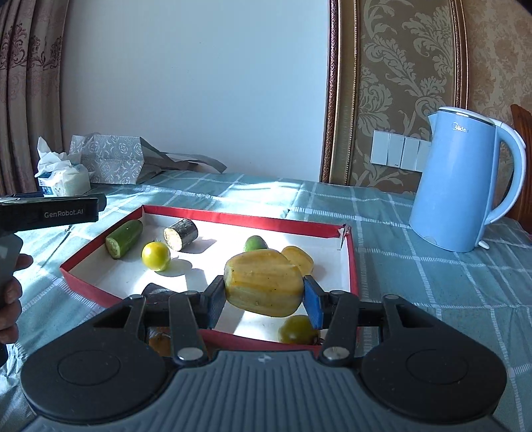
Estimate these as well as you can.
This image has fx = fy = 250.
In the camera's image, would moving the blue kettle at <451, 215> straight to the right head it toward the large yellow chunk at <263, 284>?

No.

Which side border of the image, right or left, has less space between it and the blue kettle at <451, 215>?

Right.

Suppose the photo fades out column by column, beginning on the right. Is the shallow red-edged tray at <104, 279> gone before the middle of the picture?

No.

With two side-by-side cameras at this spot, which would have the smaller pixel offset between views: the large yellow chunk at <263, 284> or the blue kettle at <451, 215>?

The blue kettle.

Imagine walking toward the camera from a point far beyond both objects along its line of sight. Which would you reach first, the large yellow chunk at <263, 284> or the blue kettle at <451, 215>?

The blue kettle.

